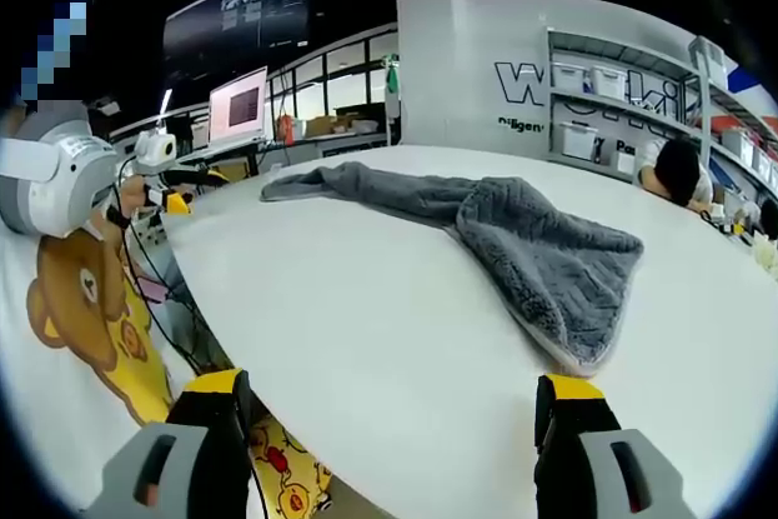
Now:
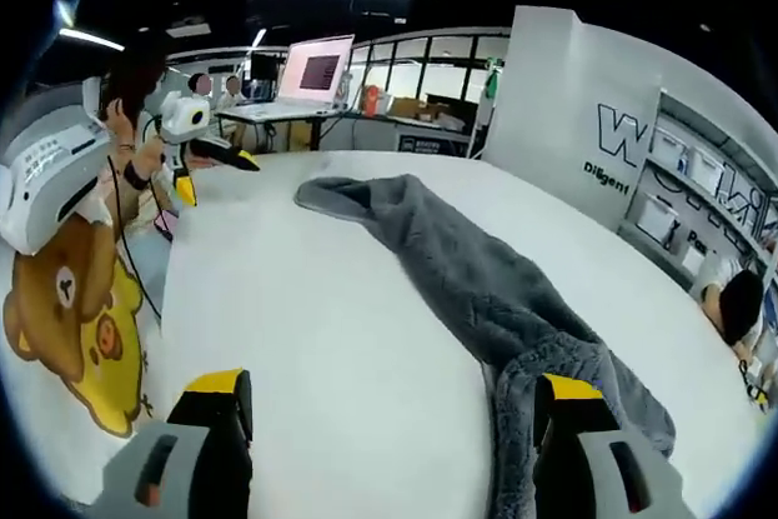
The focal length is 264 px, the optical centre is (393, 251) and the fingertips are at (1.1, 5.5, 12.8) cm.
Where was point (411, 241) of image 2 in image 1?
[364, 186]
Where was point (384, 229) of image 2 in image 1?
[340, 191]
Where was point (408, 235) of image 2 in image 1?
[360, 183]
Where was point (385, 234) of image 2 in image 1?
[342, 193]
